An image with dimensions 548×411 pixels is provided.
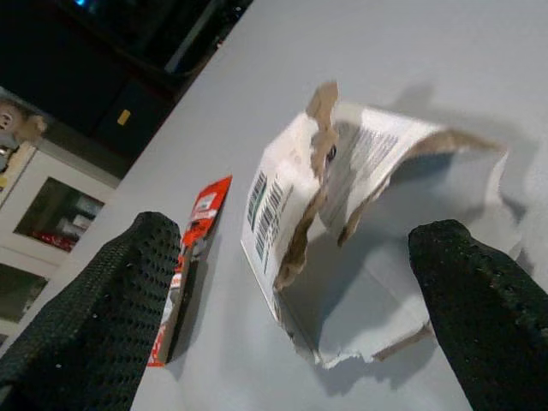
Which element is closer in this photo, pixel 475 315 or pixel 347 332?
pixel 475 315

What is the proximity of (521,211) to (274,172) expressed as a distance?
8.8 cm

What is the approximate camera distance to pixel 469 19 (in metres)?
0.17

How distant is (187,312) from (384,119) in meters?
0.17

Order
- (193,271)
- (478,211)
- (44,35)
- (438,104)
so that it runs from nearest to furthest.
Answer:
(478,211), (438,104), (193,271), (44,35)

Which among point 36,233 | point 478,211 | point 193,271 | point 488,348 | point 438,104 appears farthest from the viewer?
point 36,233

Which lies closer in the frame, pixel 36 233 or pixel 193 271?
pixel 193 271

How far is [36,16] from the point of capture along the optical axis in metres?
0.82

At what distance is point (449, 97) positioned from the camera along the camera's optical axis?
0.15m

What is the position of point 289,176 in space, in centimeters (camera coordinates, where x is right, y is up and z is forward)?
(0.6, 1.0, 13.4)

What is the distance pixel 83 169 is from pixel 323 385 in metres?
1.08

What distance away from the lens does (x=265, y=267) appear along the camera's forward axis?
140 mm

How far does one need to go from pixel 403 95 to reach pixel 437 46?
0.095 ft

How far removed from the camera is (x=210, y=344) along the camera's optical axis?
0.19 meters

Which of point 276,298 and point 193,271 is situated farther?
point 193,271

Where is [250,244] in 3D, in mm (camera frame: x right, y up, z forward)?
(-11, -20, 163)

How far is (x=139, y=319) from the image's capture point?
0.240 ft

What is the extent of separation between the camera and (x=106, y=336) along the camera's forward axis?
0.06 metres

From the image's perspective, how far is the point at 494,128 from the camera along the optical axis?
126 millimetres

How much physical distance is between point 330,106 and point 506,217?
2.95 inches

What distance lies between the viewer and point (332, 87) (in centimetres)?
14.8

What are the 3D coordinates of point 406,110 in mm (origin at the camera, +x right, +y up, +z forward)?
(64, 45, 168)

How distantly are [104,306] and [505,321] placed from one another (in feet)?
0.24
